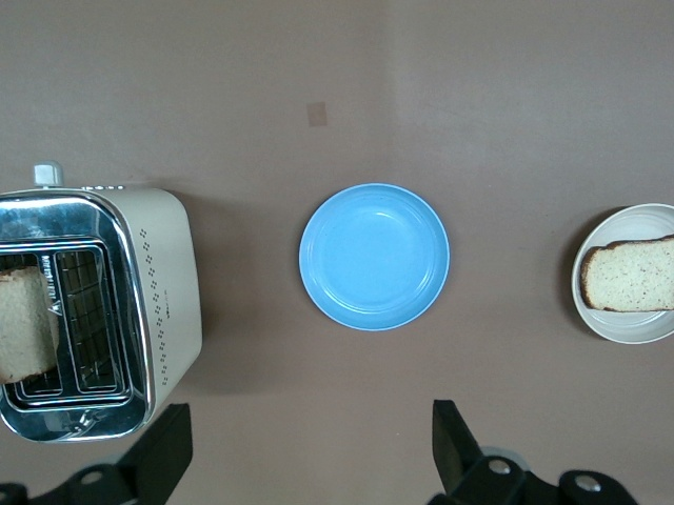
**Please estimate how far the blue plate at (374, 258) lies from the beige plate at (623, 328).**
37.2 cm

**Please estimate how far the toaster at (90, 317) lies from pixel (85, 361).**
4.4 cm

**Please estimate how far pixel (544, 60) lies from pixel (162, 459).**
59.5 cm

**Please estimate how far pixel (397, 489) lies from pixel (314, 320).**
30.4 cm

